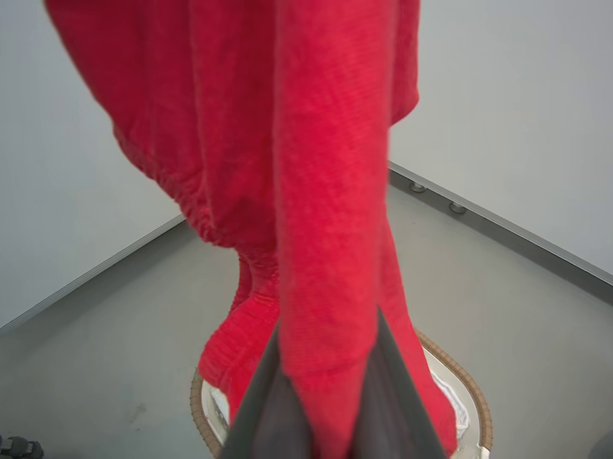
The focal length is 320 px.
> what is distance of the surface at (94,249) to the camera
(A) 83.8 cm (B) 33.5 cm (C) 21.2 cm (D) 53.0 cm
(D) 53.0 cm
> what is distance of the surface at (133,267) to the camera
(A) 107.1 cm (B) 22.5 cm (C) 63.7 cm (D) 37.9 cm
(C) 63.7 cm
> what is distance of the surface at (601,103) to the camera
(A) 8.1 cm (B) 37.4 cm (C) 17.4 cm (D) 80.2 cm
(B) 37.4 cm
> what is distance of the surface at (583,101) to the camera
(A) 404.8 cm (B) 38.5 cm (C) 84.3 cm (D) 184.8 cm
(B) 38.5 cm
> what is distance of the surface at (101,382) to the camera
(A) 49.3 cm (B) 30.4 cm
(A) 49.3 cm
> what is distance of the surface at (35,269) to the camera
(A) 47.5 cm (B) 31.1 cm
(A) 47.5 cm
